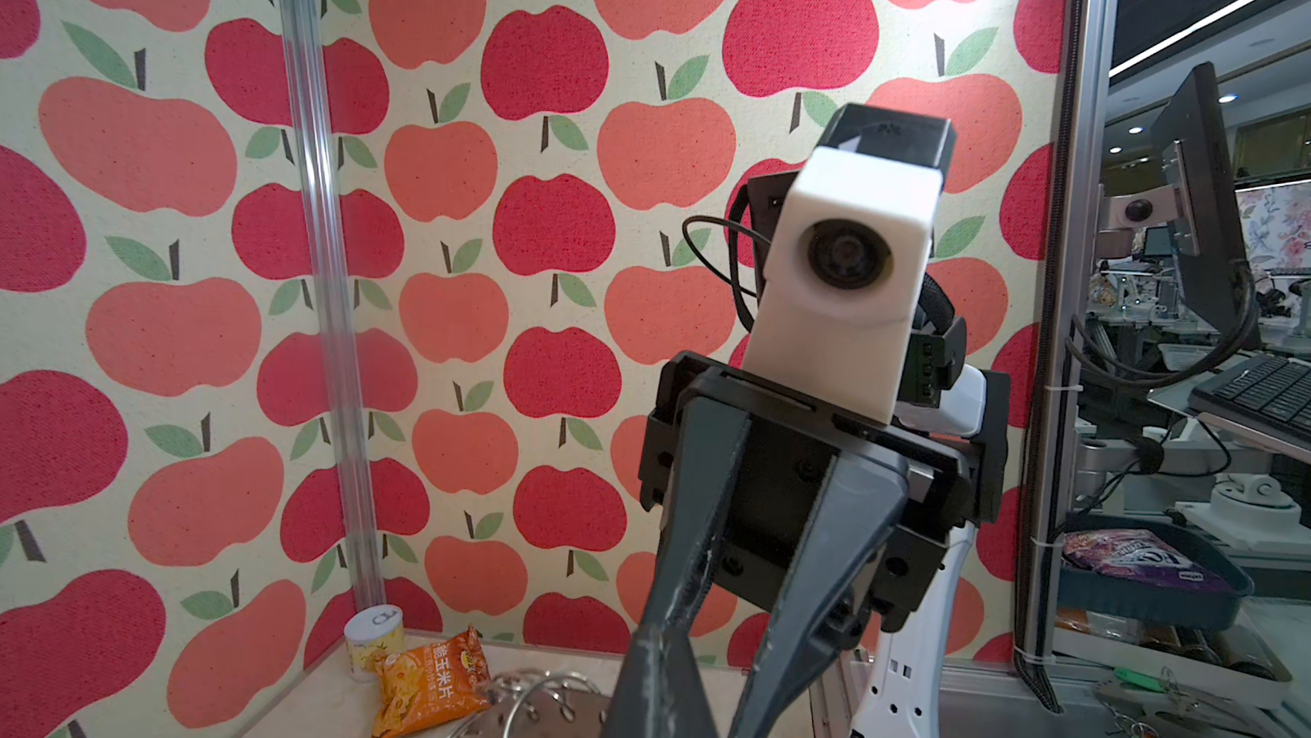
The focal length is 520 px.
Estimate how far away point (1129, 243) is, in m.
0.603
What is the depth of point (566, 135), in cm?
72.5
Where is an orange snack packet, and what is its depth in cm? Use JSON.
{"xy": [430, 679], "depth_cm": 67.8}
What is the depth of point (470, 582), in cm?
87.2
